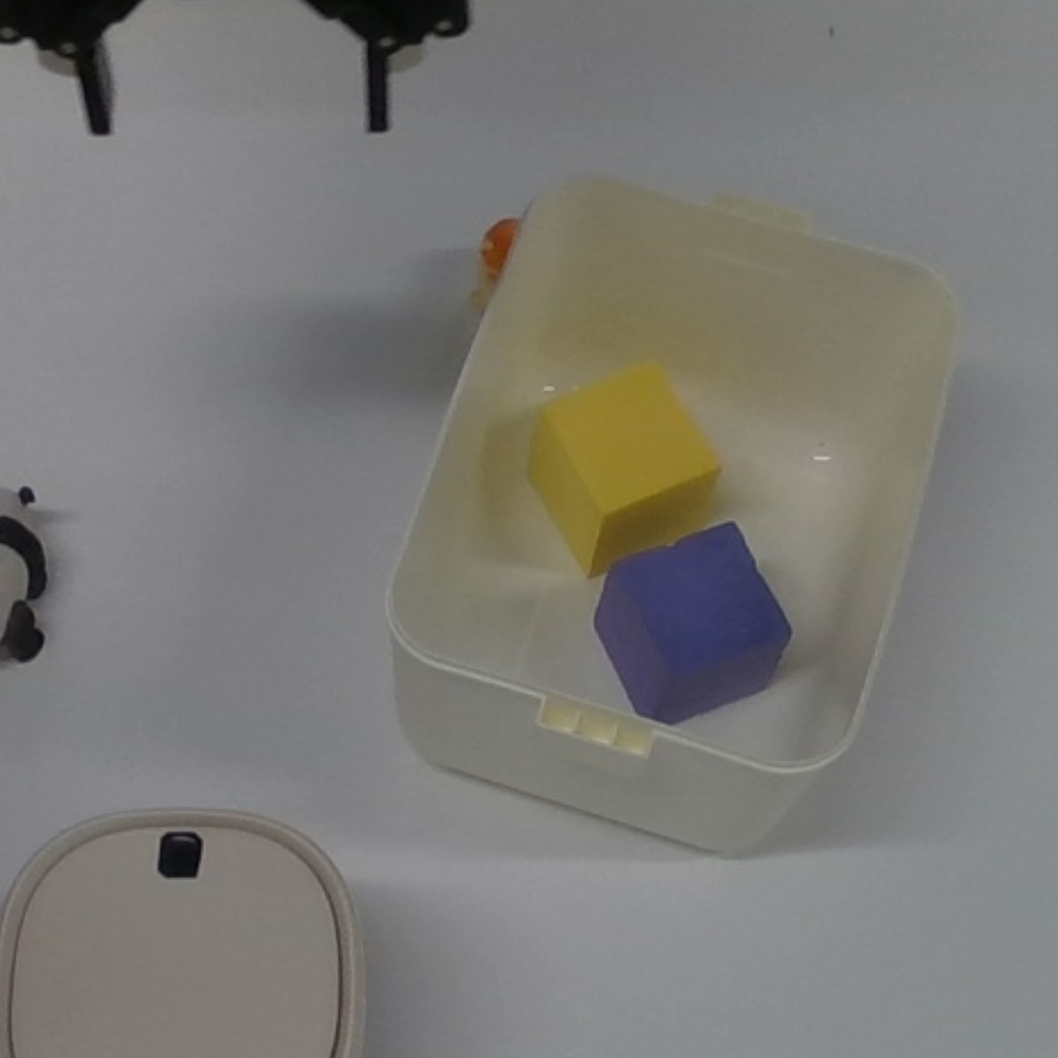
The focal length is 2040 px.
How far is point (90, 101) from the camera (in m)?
0.664
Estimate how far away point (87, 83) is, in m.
0.656
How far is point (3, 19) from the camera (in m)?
0.630
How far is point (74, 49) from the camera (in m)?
0.640
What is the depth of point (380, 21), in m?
0.630
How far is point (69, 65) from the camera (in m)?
0.654
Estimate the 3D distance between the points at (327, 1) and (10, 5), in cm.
9.8
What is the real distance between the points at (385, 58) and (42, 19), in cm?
10.8
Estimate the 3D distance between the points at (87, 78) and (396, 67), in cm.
9.9
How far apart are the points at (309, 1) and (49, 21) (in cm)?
8.5
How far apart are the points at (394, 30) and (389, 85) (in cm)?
3.0
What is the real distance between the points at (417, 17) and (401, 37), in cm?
0.8
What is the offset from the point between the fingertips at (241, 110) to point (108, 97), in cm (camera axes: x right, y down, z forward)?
-4.3, -0.3, -0.7
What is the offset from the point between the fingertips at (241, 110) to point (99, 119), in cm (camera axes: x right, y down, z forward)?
-4.6, 0.6, -1.1
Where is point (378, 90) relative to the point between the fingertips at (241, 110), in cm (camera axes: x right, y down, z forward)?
4.6, 0.0, -2.4
